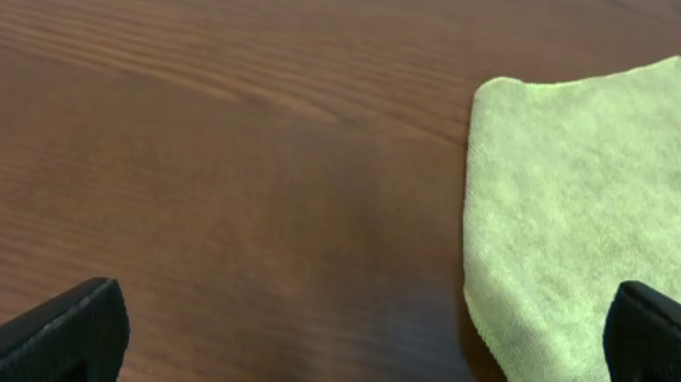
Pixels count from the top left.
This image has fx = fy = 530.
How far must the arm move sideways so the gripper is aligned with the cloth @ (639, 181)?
17.3 cm to the right
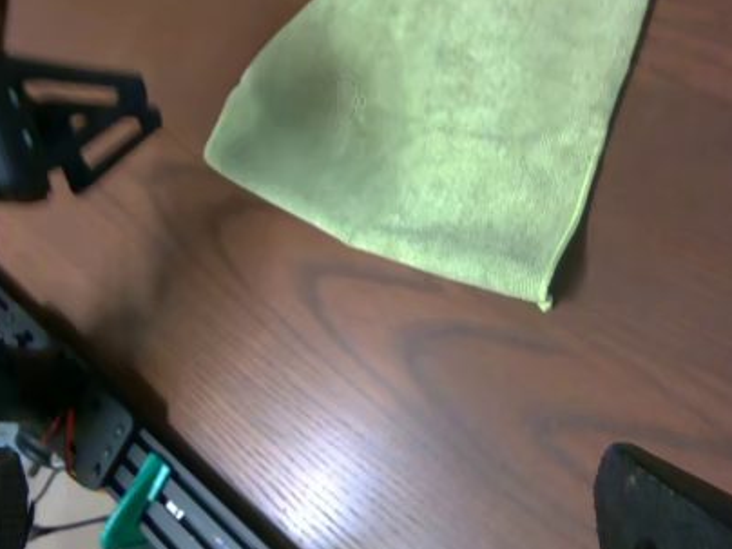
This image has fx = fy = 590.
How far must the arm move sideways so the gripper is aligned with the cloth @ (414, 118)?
8.0 cm to the right
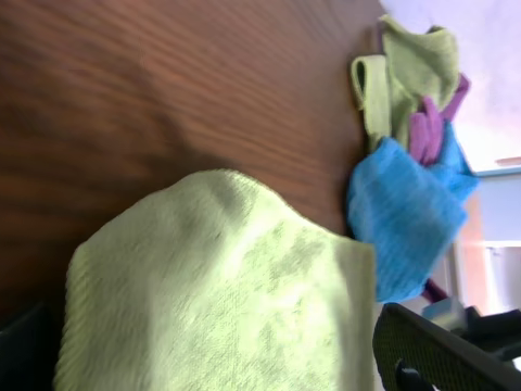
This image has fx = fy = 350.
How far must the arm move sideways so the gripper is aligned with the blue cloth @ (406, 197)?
20.0 cm to the right
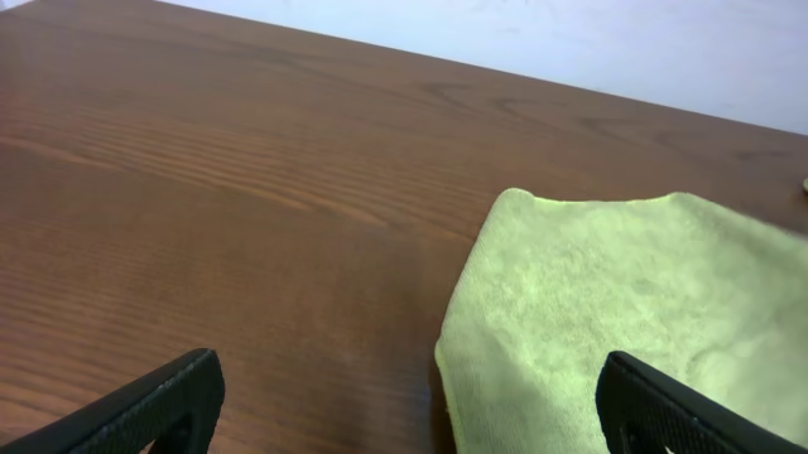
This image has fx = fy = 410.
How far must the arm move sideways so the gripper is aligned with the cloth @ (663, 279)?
20.5 cm to the right
